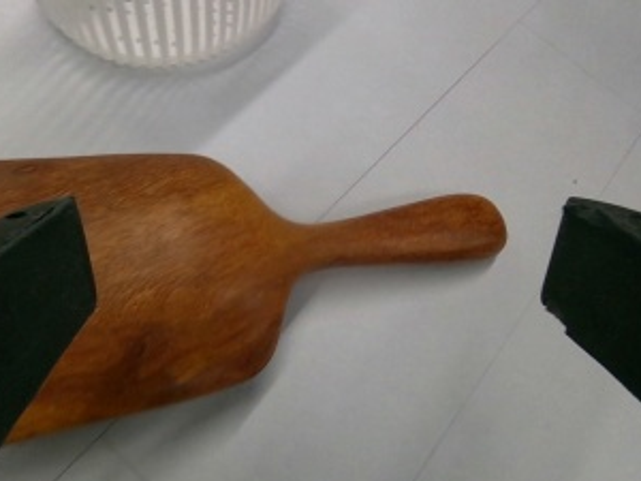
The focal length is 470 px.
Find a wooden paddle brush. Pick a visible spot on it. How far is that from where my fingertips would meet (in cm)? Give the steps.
Where the fingertips would meet: at (307, 236), depth: about 10.8 cm
Wooden paddle brush: at (201, 259), depth: about 14.1 cm
Forward = object depth - fingertip depth = 14.1 - 10.8 = 3.3 cm
Right of the fingertips: about -3.0 cm
Down from the fingertips: about 0.5 cm
Straight-line distance = sqrt(forward^2 + right^2 + down^2) = sqrt(3.3^2 + (-3.0)^2 + 0.5^2) = 4.5 cm
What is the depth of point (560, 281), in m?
0.088
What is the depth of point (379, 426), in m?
0.172
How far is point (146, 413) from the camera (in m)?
0.161
